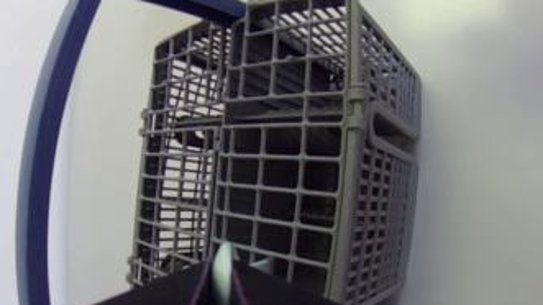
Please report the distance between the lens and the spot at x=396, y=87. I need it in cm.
Roughly 20.5 cm
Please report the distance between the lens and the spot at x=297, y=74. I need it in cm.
Roughly 17.5 cm
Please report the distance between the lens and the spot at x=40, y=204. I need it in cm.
Roughly 10.8 cm
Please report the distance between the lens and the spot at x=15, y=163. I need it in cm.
Roughly 51.9 cm
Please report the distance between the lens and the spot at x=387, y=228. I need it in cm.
Roughly 19.4 cm
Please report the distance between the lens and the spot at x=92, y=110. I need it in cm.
Roughly 54.7 cm
